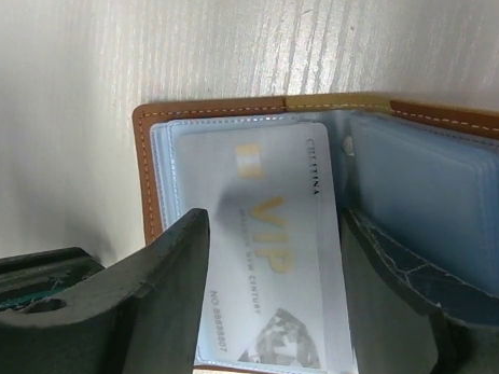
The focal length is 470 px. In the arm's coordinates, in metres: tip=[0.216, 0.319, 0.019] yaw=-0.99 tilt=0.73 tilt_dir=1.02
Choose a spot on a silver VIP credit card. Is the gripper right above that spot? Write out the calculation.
Silver VIP credit card: pixel (254, 175)
Going straight down, the gripper lands at: (274, 215)
Offset right in the picture ~ -0.006 m
Offset up in the picture ~ 0.012 m
Picture right, in the arm's axes = (cos(yaw), sin(yaw)) = (cos(-0.99), sin(-0.99)) = (0.549, -0.836)
Picture up, in the arm's axes = (-sin(yaw), cos(yaw)) = (0.836, 0.549)
Move = offset right * picture right + offset up * picture up = -0.006 * (0.549, -0.836) + 0.012 * (0.836, 0.549) = (0.007, 0.012) m
New position = tip + move = (0.216, 0.319) + (0.007, 0.012) = (0.223, 0.331) m
Length of the move = sqrt(0.007**2 + 0.012**2) = 0.014 m
Lined up (within 0.02 m)? 0.014 < 0.02, so yes
